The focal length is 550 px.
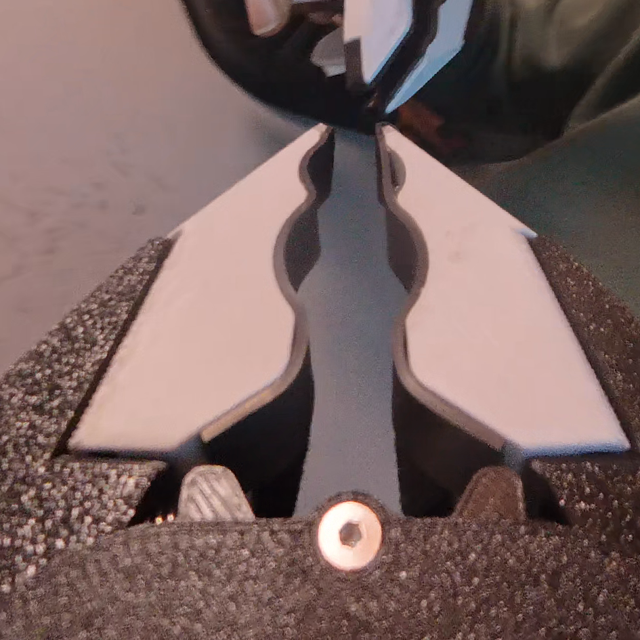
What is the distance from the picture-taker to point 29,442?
0.072 m

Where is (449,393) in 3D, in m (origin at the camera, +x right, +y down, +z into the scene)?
(0.017, 0.009, 0.073)

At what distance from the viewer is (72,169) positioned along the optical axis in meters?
0.206

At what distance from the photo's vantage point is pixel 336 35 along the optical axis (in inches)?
8.01

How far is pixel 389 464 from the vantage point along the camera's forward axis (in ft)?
0.802

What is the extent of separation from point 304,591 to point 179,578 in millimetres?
11

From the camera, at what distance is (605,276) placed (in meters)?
0.258

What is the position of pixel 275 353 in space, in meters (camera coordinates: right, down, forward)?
(-0.005, 0.004, 0.079)

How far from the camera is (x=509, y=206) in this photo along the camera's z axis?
306mm

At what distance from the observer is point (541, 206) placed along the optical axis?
0.962 feet

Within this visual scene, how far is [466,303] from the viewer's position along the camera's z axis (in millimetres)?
84

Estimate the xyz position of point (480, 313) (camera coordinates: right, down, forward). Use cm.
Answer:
(2.5, -0.2, 8.2)

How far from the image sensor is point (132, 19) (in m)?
0.272
